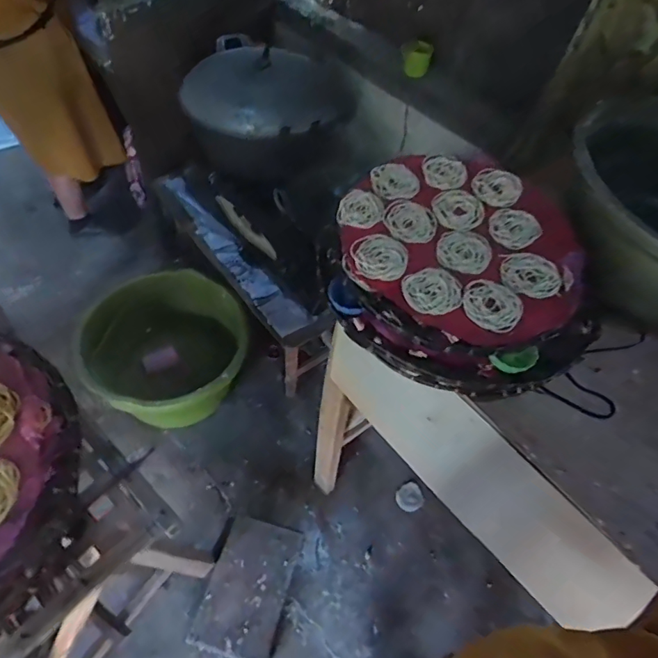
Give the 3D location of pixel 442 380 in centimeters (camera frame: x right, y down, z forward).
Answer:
(14.0, 6.3, 60.1)

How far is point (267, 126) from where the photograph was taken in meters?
1.300

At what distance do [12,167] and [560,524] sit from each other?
2425 millimetres

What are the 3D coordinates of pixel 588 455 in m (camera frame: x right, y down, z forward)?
(0.335, 0.163, 0.632)

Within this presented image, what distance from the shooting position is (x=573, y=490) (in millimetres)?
603

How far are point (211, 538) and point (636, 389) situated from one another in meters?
1.169

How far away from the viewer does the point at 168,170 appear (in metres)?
1.748

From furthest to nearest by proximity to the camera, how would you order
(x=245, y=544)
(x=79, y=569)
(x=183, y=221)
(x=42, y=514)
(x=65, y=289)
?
(x=65, y=289) → (x=183, y=221) → (x=245, y=544) → (x=79, y=569) → (x=42, y=514)

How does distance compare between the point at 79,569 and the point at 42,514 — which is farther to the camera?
the point at 79,569

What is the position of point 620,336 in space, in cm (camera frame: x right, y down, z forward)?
(45.8, 1.3, 77.1)

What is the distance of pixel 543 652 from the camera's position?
0.989 feet

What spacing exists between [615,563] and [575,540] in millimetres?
49

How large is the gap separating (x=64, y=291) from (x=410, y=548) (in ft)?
5.245

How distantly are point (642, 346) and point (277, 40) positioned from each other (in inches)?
65.36

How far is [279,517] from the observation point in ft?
4.808

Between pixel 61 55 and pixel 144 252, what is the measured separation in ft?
2.512

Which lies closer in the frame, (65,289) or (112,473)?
(112,473)

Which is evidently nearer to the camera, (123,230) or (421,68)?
(421,68)

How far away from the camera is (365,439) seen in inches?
58.52

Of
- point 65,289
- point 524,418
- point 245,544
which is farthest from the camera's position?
point 65,289

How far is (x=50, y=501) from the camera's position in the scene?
18.53 inches

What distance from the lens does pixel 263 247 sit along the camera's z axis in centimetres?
136.4

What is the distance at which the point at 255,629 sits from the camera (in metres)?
1.193
